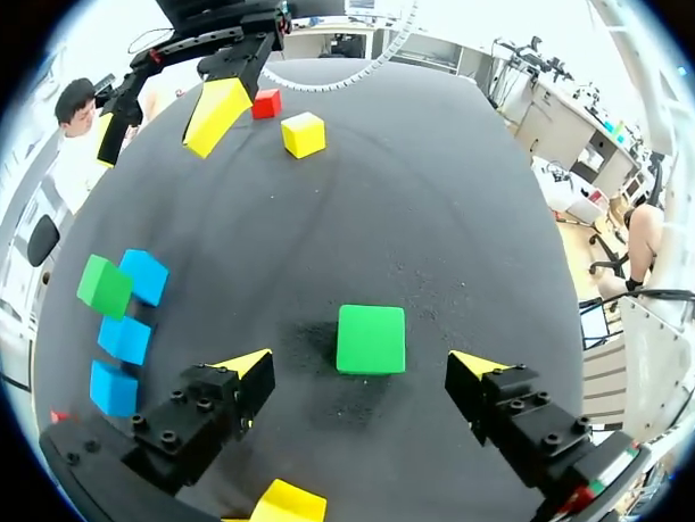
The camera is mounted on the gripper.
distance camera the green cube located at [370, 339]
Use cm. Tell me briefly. The z-distance from the camera to the green cube located at [370, 339] is 10.5 cm.
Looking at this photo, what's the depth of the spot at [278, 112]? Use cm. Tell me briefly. The spot at [278, 112] has a depth from the camera of 25.6 cm.
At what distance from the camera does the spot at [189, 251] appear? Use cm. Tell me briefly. The camera is separated from the spot at [189, 251] by 16.0 cm.
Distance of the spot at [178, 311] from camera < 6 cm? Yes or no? No
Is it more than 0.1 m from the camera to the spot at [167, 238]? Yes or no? Yes
